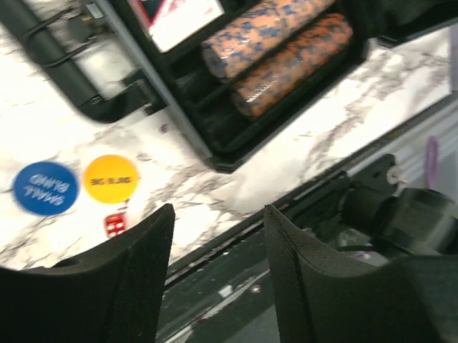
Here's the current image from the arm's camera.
depth of the yellow disc at pixel 110,178 - 261 millimeters
the red die sideways distance from gripper - Left by 106 millimeters
the blue disc at pixel 45,186 lateral position vs fingertips - Left by 154 millimeters
the yellow disc at pixel 110,178 left/right of gripper - Left
fingertip plane to the red die - 59 millimeters
